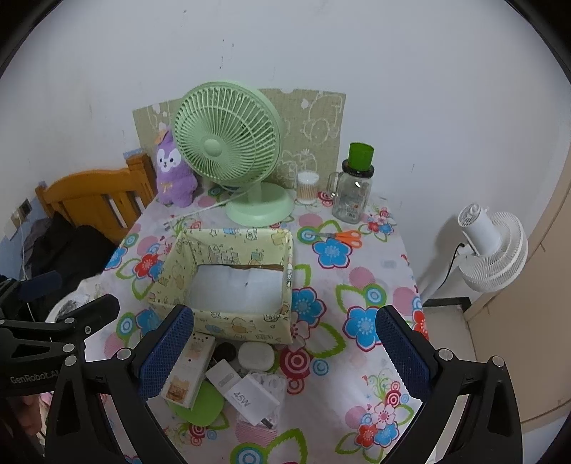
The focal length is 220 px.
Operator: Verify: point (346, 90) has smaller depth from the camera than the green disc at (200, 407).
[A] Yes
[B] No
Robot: B
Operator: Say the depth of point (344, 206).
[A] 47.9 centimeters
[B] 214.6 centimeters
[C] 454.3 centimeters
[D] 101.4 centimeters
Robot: A
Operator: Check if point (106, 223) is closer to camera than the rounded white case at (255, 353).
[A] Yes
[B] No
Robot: B
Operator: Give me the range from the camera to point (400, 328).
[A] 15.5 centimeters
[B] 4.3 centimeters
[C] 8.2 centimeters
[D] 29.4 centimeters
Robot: C
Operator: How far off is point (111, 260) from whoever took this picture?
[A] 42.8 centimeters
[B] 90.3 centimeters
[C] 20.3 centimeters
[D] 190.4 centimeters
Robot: A
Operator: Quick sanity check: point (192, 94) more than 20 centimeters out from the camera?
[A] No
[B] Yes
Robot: B
